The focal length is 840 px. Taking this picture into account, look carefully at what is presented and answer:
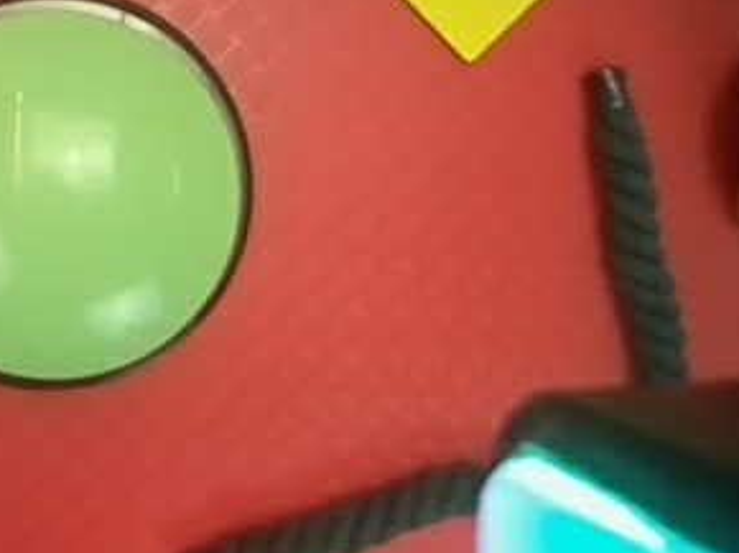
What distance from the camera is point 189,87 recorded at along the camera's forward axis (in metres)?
0.17

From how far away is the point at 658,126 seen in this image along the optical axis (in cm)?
24.2

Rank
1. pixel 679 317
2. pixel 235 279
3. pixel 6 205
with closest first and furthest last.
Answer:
pixel 6 205
pixel 235 279
pixel 679 317

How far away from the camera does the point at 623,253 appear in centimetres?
23.5

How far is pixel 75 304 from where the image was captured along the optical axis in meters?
0.16

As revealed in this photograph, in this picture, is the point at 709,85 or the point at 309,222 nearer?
the point at 309,222

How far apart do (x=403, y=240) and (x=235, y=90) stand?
2.25 inches

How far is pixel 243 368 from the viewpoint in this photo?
8.15 inches

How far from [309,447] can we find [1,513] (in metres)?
0.08

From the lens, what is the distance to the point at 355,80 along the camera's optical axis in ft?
0.68

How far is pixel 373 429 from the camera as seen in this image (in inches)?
8.76

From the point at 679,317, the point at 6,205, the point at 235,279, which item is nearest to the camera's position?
the point at 6,205

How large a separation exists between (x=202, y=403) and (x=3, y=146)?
83mm

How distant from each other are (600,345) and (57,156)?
157 millimetres

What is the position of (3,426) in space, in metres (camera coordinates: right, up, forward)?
(-0.084, -0.036, 0.187)

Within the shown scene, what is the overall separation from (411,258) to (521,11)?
0.07 metres

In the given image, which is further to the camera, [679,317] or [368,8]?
[679,317]

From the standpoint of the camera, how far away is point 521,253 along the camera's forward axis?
23.1 cm

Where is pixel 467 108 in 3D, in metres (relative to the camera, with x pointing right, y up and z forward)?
(0.025, 0.042, 0.219)

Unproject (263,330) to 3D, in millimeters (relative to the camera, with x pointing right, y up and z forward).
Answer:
(-25, -13, 207)

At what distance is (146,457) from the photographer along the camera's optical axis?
0.660 feet

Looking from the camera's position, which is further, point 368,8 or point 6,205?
point 368,8
